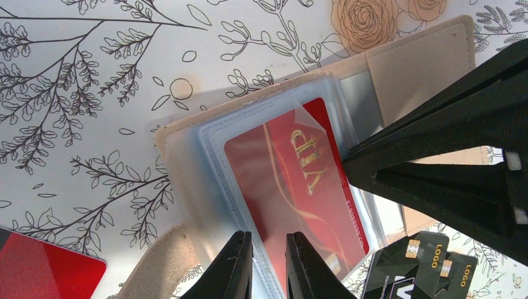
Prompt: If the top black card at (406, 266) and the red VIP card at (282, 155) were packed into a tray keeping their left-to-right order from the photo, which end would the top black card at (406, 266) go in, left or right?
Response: Right.

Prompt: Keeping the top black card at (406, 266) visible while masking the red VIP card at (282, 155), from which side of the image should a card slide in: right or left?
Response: Left.

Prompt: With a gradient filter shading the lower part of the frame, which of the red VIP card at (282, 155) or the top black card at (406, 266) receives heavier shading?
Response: The top black card.

